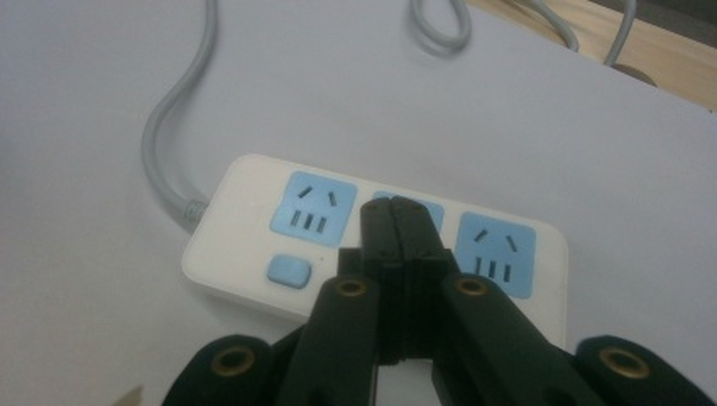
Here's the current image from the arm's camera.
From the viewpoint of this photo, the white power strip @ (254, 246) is 16.5 cm away.
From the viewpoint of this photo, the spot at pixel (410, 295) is 8.3 cm away.
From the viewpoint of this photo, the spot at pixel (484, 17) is 28.1 cm away.
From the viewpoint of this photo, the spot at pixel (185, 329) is 17.8 cm away.
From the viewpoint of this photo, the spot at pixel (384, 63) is 26.1 cm away.
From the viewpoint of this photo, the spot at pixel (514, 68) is 25.6 cm away.
